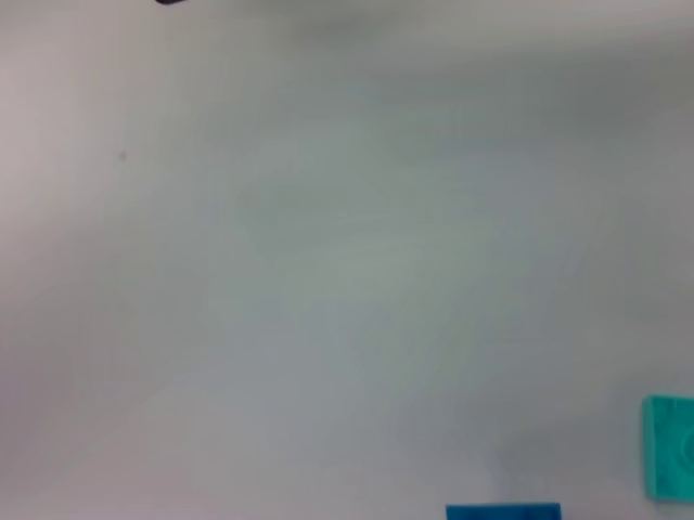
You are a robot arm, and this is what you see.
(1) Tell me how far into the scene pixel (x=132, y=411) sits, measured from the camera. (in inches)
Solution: about 9.6 in
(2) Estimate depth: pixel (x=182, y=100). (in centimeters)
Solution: about 29.0 cm
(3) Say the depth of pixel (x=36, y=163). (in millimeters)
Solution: about 286 mm
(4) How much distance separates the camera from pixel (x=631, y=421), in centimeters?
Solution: about 22.4 cm
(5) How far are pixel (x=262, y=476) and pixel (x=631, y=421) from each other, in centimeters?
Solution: about 12.7 cm
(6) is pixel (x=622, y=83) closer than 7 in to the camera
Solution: no
